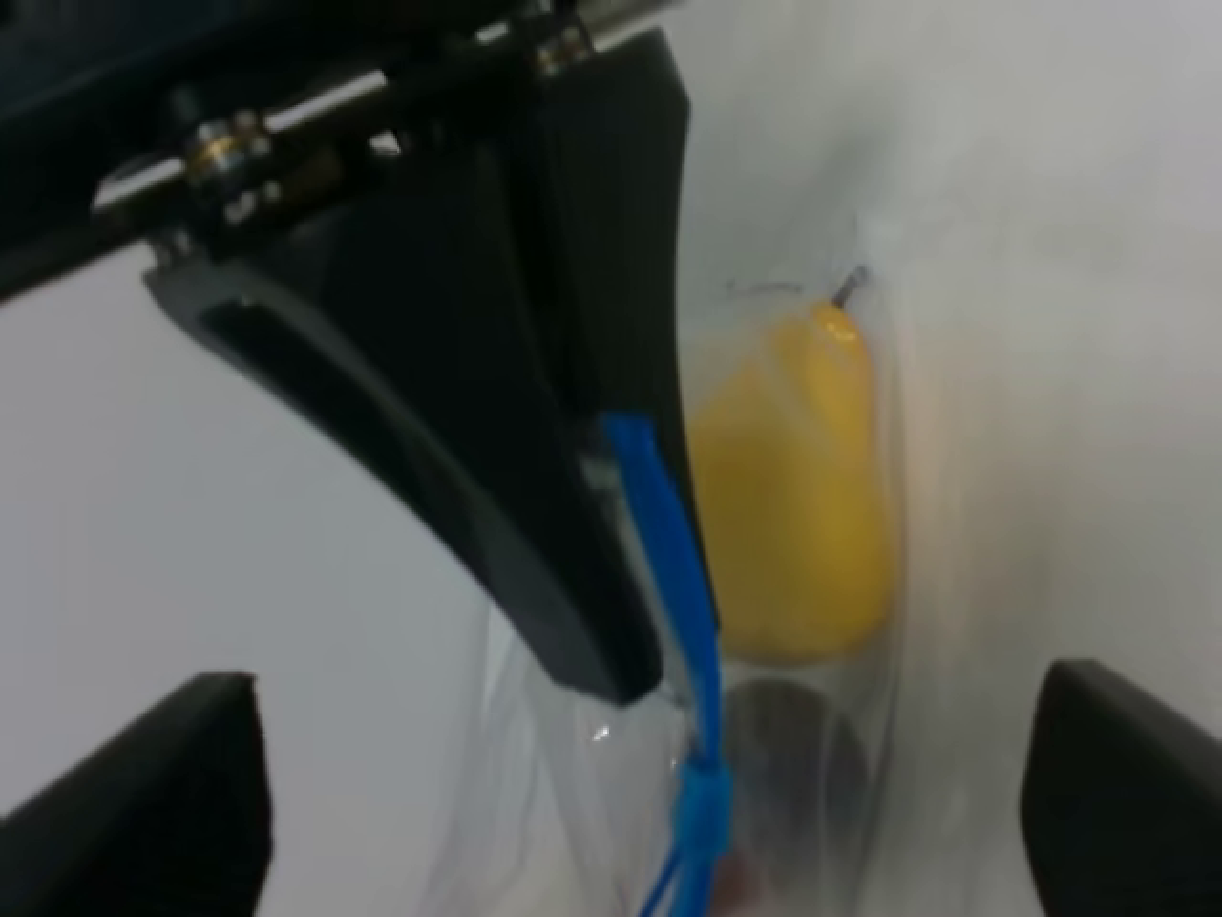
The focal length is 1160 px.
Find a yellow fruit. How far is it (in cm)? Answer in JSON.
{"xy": [795, 526], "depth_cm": 24.5}
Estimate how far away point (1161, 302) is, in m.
0.240
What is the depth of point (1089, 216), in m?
0.253
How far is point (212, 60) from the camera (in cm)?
11.0
